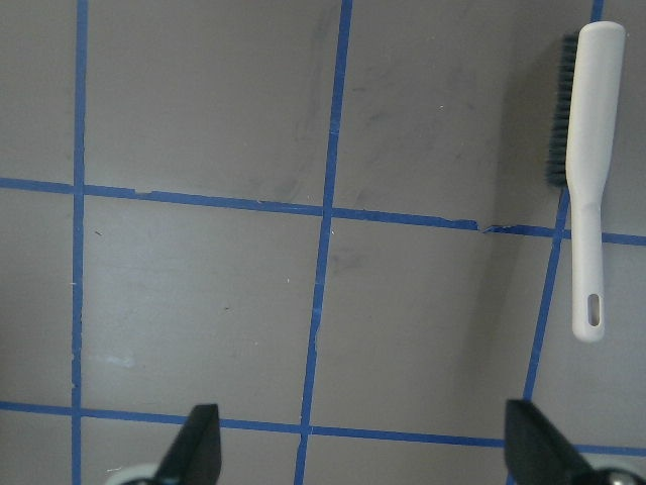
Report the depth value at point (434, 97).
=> Around 44.9 cm.
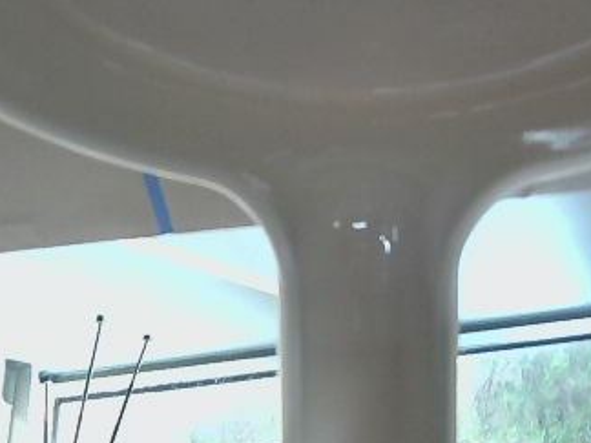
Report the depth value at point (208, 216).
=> Around 62.8 cm.
